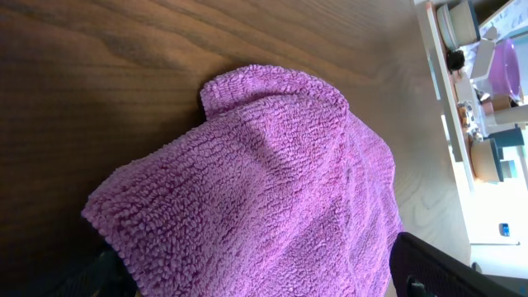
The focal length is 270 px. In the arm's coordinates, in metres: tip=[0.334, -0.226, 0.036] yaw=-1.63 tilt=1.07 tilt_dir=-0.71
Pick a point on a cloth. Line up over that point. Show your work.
Cloth: pixel (250, 213)
Spot straight below the gripper: (222, 242)
Gap right in the picture ≈ 0.018 m
Gap up in the picture ≈ 0.013 m
Picture right, in the arm's axes = (cos(yaw), sin(yaw)) = (cos(-1.63), sin(-1.63)) = (-0.059, -0.998)
Picture up, in the arm's axes = (-sin(yaw), cos(yaw)) = (0.998, -0.059)
Move = gap right · picture right + gap up · picture up = 0.018 · (-0.059, -0.998) + 0.013 · (0.998, -0.059) = (0.012, -0.019) m
Goal = tip + move = (0.334, -0.226) + (0.012, -0.019) = (0.346, -0.245) m
Length of the move = √(0.012² + (-0.019)²) = 0.022 m
Already lined up (within 0.02 m)? 0.022 ≥ 0.02, so no
